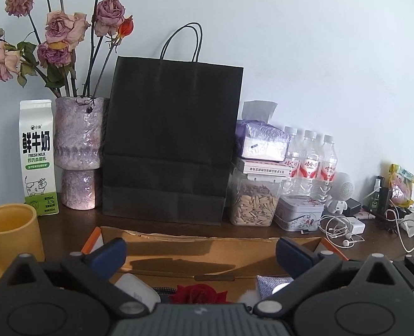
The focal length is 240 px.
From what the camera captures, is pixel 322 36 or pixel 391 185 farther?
pixel 391 185

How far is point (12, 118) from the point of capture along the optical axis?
47.4 centimetres

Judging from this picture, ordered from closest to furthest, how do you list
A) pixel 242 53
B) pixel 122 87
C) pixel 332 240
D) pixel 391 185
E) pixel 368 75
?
pixel 122 87
pixel 332 240
pixel 242 53
pixel 368 75
pixel 391 185

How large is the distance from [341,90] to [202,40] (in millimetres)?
412

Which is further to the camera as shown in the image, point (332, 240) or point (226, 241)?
point (332, 240)

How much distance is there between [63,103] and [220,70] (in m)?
0.31

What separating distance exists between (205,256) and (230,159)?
21.3 centimetres

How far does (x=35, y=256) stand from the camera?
242 mm

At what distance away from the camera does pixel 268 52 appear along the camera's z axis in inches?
20.88

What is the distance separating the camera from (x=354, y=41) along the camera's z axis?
54.7cm

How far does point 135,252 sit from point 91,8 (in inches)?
22.77

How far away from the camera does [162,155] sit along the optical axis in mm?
451

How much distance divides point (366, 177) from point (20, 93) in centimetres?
108.0

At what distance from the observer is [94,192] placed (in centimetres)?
46.9

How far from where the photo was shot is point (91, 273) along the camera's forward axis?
72mm

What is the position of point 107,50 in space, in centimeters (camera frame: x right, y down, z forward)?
(-23.3, -28.4, 47.2)

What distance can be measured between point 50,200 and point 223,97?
402mm

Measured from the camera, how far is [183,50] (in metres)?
0.50

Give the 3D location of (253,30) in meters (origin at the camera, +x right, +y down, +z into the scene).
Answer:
(0.119, -0.349, 0.513)

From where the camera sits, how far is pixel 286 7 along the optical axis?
505 millimetres

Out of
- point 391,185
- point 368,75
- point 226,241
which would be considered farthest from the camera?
point 391,185

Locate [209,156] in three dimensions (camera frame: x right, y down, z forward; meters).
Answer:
(0.005, -0.022, 0.457)

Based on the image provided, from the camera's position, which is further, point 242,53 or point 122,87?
point 242,53
